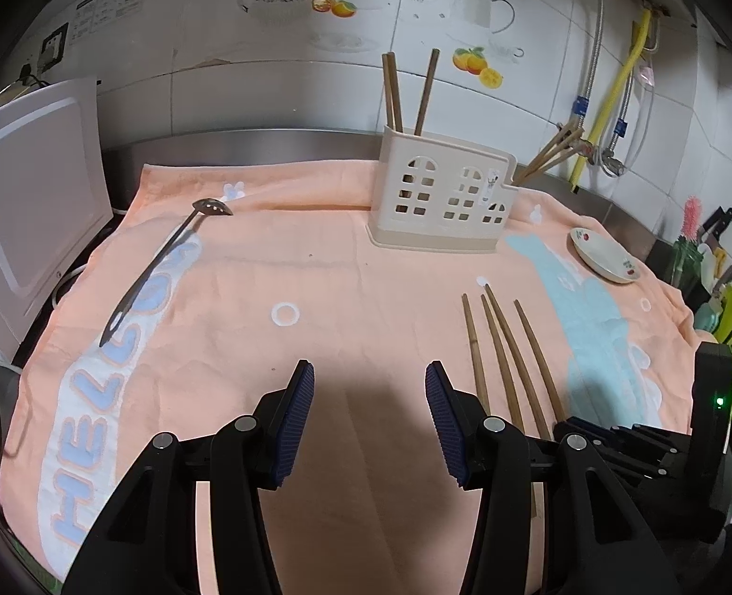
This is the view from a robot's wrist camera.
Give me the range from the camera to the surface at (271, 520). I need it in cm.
I'd estimate 12.4 cm.

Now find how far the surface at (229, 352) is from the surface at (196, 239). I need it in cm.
Around 17.3 cm, point to point.

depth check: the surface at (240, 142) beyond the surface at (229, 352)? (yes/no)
Yes.

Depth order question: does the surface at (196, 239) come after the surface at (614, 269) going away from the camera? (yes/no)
No.

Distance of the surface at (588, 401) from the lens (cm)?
About 21.3 cm.

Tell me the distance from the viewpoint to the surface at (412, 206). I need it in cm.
32.7 cm, roughly.

